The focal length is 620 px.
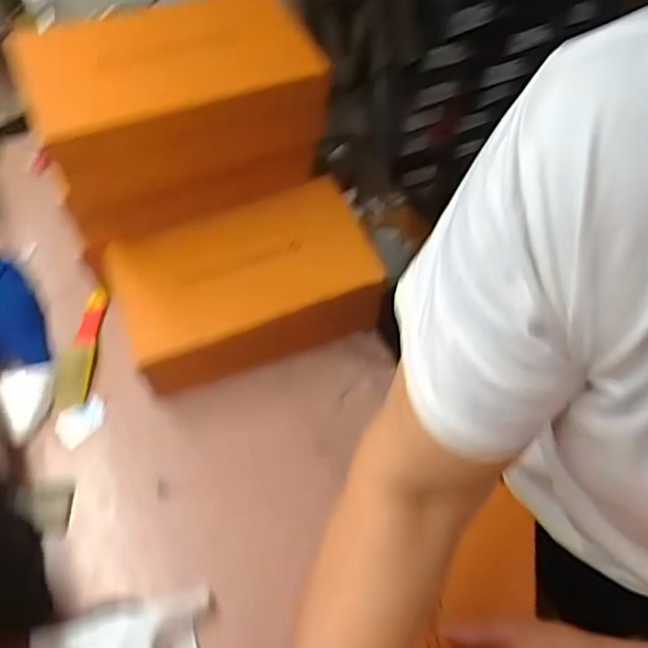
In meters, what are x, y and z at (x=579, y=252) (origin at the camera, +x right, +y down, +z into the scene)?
(0.091, -0.025, 0.219)

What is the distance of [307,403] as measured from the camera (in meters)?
0.709

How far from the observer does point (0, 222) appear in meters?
0.842

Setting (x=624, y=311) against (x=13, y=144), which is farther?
(x=13, y=144)

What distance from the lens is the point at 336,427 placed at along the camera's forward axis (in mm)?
698

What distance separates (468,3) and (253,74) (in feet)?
2.312

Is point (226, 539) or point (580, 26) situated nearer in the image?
point (226, 539)

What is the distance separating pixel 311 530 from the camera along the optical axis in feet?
2.181

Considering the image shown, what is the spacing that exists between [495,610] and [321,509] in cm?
23.0

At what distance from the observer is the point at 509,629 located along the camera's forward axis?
18.85 inches

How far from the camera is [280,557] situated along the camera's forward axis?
646mm

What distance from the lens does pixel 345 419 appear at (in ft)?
2.294

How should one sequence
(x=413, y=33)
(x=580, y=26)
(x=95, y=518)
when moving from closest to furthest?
(x=95, y=518) < (x=413, y=33) < (x=580, y=26)

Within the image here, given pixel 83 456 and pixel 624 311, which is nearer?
pixel 624 311

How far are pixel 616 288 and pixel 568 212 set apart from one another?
0.033m

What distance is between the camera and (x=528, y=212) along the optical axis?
223mm

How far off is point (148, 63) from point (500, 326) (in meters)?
0.539

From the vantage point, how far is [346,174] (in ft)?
4.848

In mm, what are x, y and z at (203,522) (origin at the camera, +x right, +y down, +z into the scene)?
(-126, 207, 643)

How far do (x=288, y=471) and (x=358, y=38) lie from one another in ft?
2.764

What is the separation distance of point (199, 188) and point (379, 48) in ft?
2.272

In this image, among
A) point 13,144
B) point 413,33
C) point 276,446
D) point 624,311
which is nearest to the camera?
point 624,311

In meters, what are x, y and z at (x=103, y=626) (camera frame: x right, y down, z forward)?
(-0.189, 0.258, 0.526)
